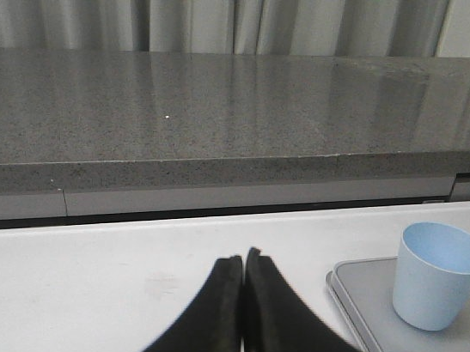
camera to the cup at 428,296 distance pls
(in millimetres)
371
